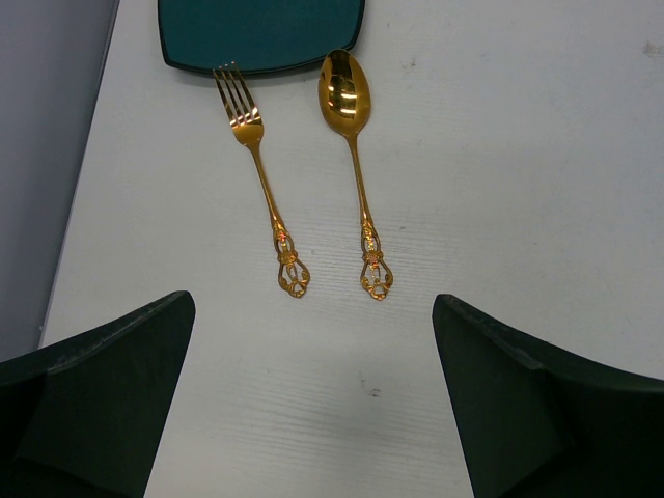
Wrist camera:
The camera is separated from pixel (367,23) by 35.5cm.
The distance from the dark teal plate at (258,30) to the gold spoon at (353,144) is 12.9cm.
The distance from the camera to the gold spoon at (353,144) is 33.7cm.
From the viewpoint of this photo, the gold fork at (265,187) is 34.0cm away.
